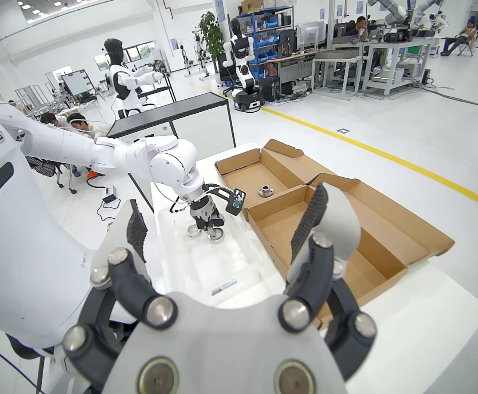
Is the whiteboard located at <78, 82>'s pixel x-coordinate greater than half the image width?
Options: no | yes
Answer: no
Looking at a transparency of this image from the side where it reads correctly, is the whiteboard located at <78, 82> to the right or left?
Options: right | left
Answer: left
